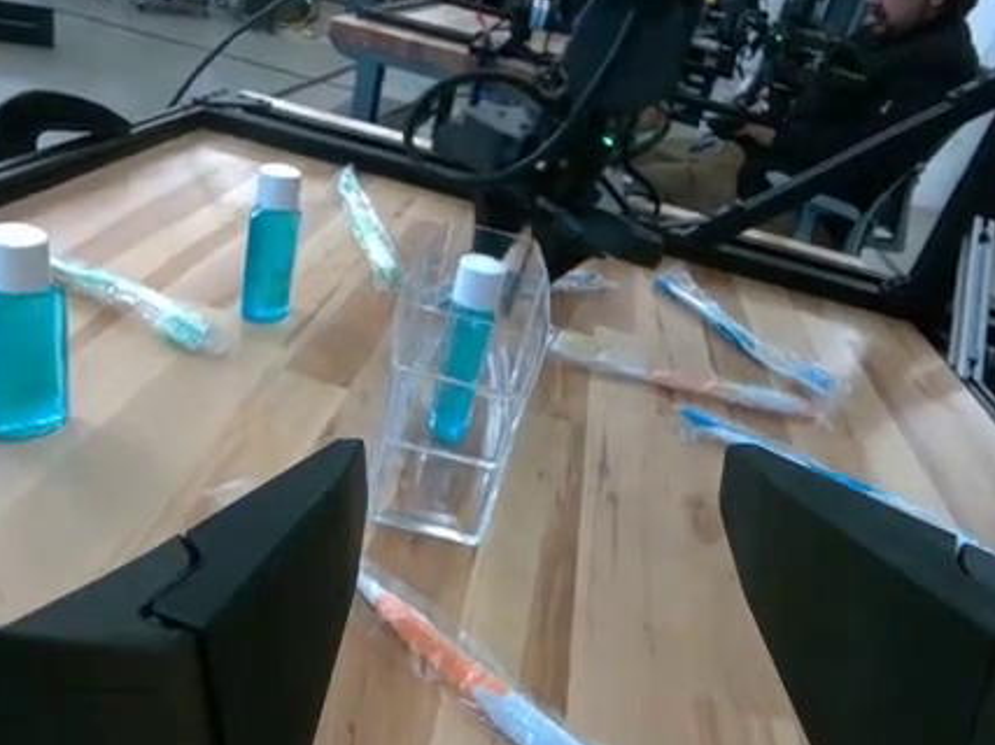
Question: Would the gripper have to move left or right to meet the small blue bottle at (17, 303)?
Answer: left

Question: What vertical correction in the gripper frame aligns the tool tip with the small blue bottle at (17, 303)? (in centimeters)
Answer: 2.5 down

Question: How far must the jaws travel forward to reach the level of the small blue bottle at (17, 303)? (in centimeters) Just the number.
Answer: 18.6

